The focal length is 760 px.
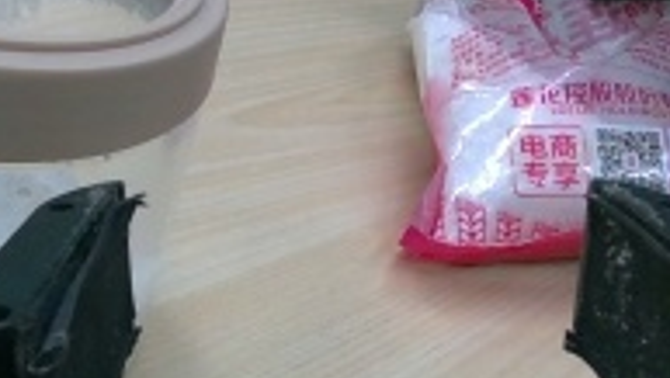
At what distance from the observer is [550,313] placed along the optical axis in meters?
0.25

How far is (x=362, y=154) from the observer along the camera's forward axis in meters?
0.29

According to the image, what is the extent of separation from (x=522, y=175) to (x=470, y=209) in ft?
0.07

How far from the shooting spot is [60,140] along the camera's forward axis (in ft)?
0.35

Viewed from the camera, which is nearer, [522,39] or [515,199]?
[515,199]

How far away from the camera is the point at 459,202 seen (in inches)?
9.19

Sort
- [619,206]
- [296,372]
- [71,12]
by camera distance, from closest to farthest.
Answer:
[619,206]
[71,12]
[296,372]

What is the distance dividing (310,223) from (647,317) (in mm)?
163

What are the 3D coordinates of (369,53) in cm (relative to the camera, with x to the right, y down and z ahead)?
(1.6, -6.5, 36.4)

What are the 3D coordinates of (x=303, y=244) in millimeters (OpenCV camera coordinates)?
(-10, 17, 235)

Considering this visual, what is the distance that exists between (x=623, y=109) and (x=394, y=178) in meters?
0.08

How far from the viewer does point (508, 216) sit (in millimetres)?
233

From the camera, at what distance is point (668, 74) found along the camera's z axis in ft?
0.93

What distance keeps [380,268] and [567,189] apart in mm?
63

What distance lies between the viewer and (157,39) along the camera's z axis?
0.379 feet

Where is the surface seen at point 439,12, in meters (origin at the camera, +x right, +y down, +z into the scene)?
(0.043, -0.073, 0.313)

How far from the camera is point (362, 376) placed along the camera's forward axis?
201mm

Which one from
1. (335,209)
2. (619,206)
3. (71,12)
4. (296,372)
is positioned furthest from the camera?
(335,209)

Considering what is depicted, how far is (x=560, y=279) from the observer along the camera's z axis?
0.878 ft

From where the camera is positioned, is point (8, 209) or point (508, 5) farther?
point (508, 5)

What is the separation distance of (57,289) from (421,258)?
187 millimetres

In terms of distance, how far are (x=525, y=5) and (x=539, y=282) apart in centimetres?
12.5

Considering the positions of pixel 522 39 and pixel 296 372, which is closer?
pixel 296 372
